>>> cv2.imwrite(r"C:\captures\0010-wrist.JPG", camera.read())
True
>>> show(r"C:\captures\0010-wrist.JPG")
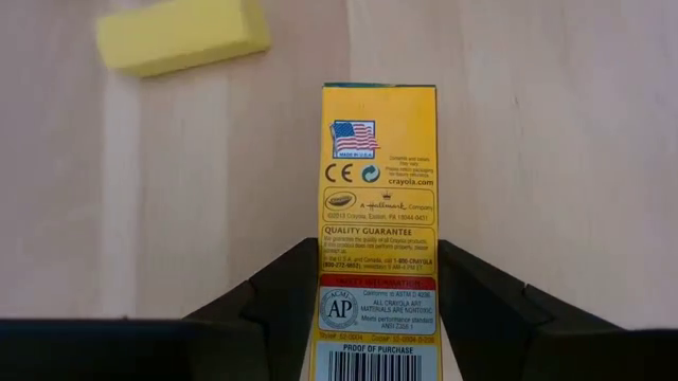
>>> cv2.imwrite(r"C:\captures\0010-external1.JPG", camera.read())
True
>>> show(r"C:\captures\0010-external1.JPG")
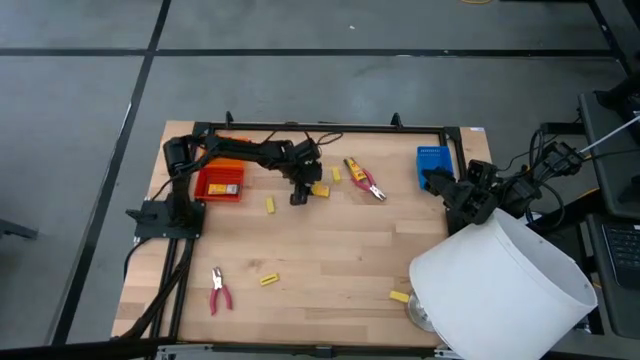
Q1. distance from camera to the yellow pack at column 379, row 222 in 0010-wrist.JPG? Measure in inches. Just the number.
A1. 3.8

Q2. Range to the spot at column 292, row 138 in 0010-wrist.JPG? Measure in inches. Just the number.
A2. 5.2

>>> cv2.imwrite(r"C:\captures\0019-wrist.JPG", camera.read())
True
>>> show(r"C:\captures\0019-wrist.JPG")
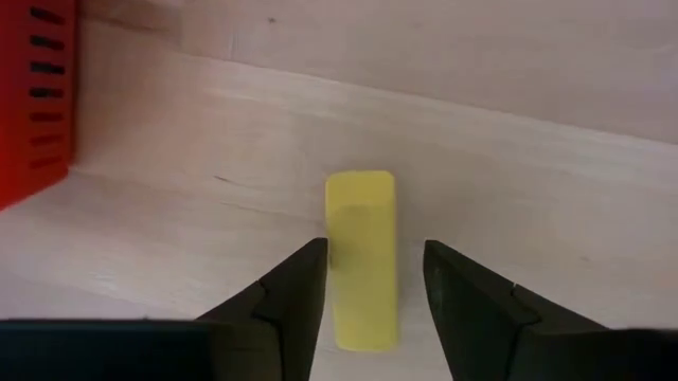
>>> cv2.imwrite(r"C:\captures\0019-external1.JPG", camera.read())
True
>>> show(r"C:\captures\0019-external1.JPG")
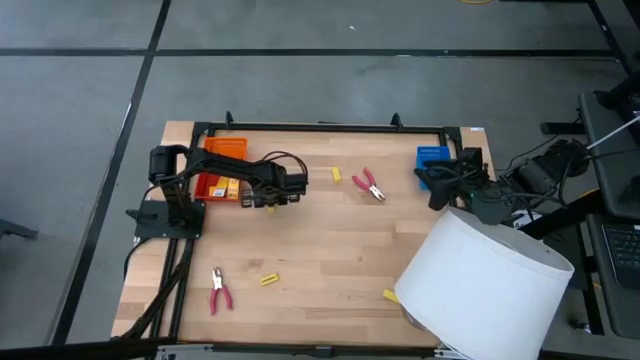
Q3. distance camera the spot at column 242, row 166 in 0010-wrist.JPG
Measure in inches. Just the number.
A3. 5.1

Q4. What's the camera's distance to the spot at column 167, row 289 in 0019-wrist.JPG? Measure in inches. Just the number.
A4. 5.1

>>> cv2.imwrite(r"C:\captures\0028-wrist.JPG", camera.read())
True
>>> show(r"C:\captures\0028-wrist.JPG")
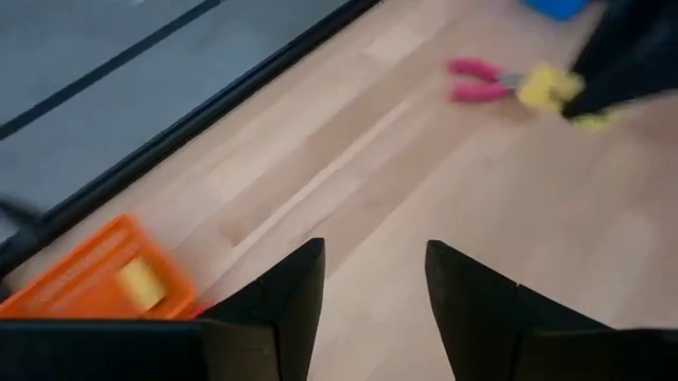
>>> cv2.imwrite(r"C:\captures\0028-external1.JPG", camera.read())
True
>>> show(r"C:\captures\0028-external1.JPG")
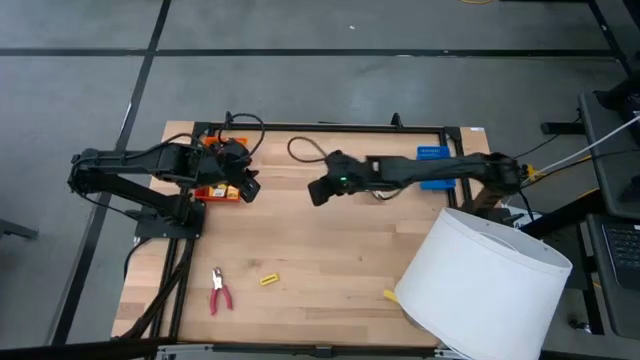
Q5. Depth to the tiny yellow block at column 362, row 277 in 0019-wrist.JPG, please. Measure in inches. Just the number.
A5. 4.3

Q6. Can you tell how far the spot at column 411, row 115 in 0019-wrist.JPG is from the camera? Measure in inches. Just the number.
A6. 4.2

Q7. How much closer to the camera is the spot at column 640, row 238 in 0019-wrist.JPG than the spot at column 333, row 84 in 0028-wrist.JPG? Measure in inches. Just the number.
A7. 13.9

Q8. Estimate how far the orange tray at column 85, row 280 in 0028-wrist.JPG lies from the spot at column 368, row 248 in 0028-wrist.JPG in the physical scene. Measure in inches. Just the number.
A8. 11.2

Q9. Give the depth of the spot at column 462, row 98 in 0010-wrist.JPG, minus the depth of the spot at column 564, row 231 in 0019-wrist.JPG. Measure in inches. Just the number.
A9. 1.1

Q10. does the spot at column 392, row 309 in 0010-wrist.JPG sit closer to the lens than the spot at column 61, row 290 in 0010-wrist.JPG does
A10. Yep

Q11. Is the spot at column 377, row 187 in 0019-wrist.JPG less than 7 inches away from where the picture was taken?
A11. Yep

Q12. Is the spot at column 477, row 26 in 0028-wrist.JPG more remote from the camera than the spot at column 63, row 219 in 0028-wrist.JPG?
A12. Yep

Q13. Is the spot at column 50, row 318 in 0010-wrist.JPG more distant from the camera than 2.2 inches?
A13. Yep

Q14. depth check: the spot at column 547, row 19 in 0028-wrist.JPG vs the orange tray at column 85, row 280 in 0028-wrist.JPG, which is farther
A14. spot at column 547, row 19 in 0028-wrist.JPG

